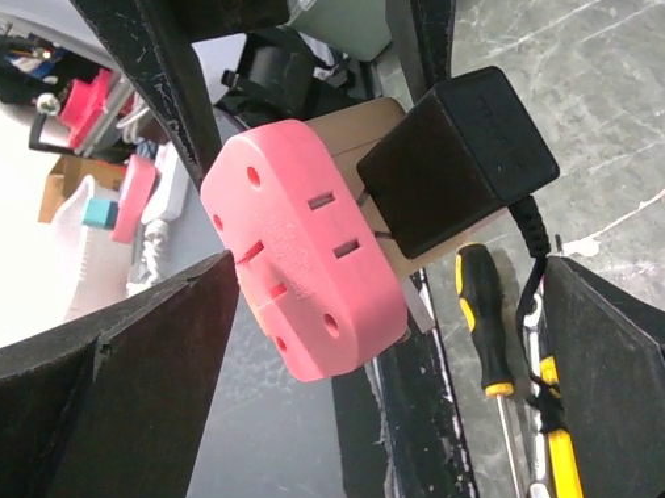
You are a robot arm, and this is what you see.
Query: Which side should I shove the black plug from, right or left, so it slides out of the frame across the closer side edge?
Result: left
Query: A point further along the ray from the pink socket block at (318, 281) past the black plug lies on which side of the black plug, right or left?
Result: right
